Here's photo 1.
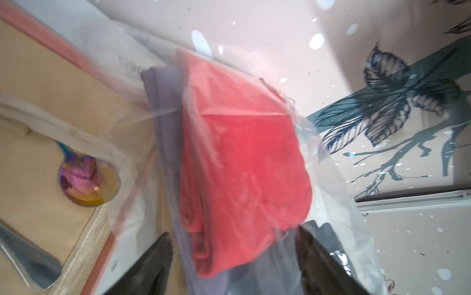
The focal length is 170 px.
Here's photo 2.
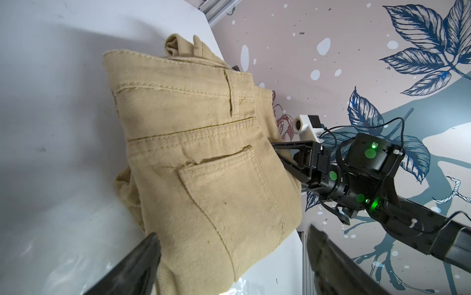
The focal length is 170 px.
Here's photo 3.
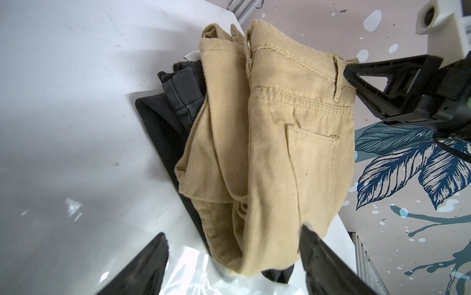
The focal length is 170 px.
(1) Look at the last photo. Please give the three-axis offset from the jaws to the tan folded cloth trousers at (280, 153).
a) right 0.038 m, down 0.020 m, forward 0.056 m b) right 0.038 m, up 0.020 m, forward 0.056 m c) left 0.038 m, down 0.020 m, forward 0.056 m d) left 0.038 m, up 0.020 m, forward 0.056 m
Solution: b
